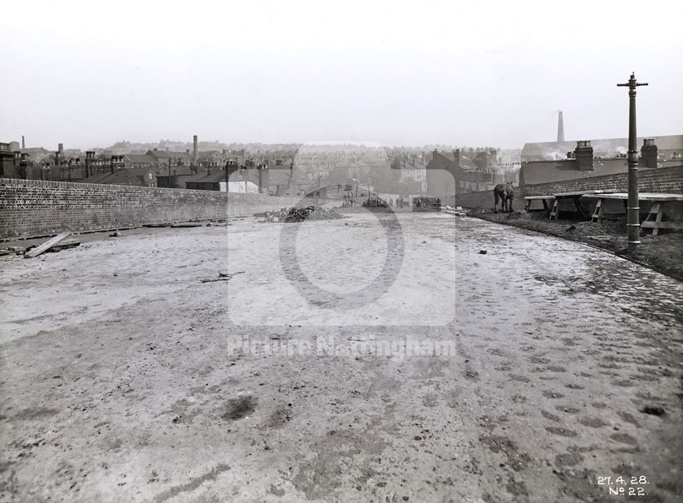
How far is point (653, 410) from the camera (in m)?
2.434
